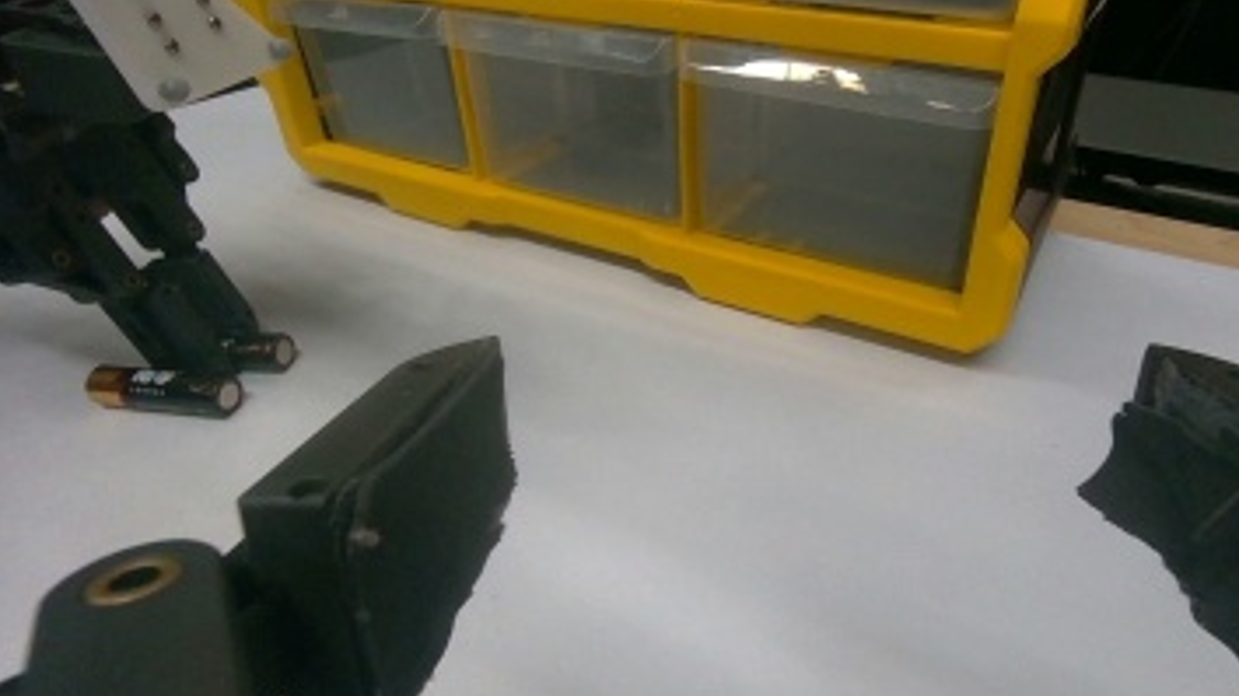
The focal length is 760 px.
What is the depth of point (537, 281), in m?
0.34
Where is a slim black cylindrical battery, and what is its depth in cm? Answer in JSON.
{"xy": [152, 389], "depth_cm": 25.6}
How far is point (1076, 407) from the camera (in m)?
0.27
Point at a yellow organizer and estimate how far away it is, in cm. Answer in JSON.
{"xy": [740, 103], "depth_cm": 28.9}
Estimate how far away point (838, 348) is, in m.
0.30
